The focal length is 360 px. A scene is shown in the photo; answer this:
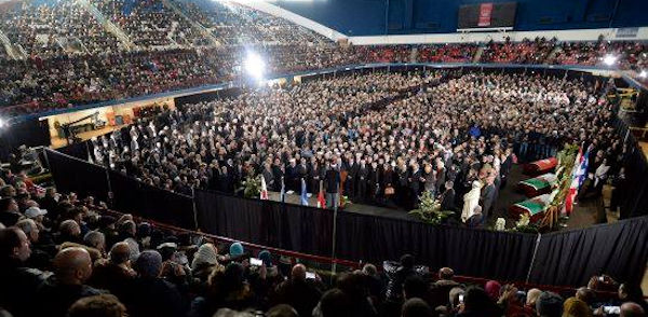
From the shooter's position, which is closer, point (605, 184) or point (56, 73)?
point (605, 184)

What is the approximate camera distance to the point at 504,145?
15.8 meters

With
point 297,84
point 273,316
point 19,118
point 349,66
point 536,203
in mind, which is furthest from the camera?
point 349,66

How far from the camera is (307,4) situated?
5084cm

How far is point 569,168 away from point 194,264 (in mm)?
11666

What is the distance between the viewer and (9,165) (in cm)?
1397

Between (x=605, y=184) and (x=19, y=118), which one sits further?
(x=19, y=118)

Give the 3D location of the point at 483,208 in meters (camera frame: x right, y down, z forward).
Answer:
(4.62, 1.46, 10.34)

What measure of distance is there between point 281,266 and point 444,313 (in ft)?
13.4

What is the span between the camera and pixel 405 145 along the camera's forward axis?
48.0 feet

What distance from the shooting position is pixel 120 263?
3664 mm

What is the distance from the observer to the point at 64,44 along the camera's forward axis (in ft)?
80.8

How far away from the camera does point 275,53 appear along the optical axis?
37438 millimetres

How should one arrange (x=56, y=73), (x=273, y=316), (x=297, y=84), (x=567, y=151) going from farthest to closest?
(x=297, y=84)
(x=56, y=73)
(x=567, y=151)
(x=273, y=316)

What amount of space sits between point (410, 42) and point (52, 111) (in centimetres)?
3889

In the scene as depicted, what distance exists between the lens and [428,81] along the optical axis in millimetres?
32281

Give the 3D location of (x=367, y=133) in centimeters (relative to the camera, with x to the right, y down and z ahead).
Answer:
(191, -111, 1558)

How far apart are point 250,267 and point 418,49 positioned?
42792 mm

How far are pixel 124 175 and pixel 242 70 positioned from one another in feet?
69.4

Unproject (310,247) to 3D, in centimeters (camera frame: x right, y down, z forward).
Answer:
(-31, 205, 819)

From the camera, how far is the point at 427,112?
1939 centimetres

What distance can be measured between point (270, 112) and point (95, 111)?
39.1 ft

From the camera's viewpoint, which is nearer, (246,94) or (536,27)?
(246,94)
